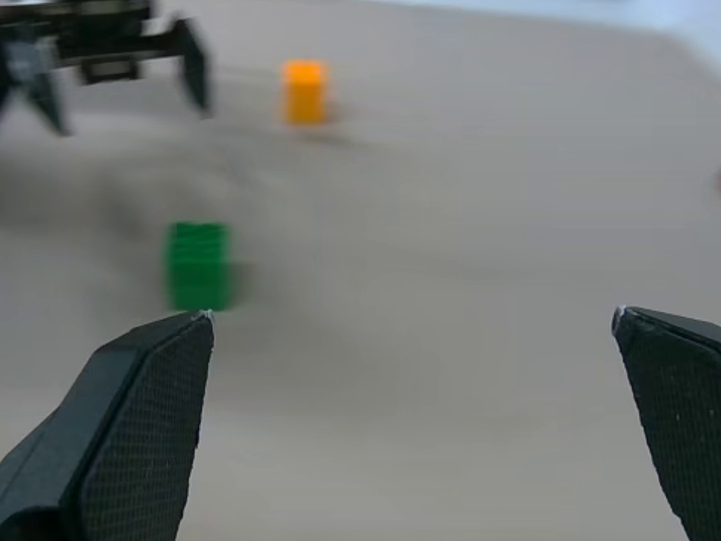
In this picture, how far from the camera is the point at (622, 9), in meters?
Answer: The camera is 0.852 m from the point at (622, 9).
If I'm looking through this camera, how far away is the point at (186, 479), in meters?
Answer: 0.085 m from the camera.
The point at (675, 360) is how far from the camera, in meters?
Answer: The depth is 0.084 m.
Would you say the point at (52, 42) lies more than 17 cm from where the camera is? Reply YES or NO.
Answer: YES.
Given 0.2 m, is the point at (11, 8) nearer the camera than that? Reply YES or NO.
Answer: NO.
